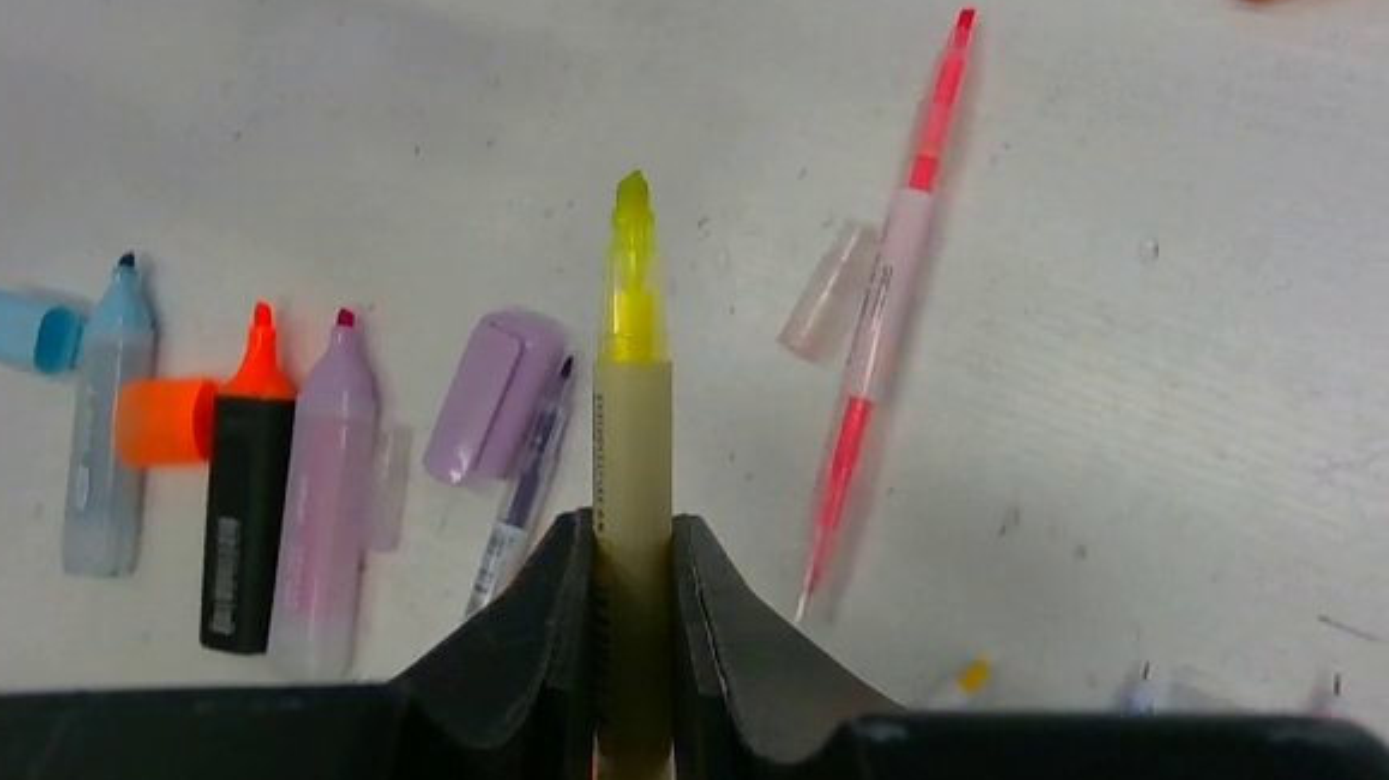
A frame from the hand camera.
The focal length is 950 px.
The estimate for the length of the orange marker at (255, 402) is 100 mm.
The distance from the camera to the pink pen at (325, 529) is 255 mm.
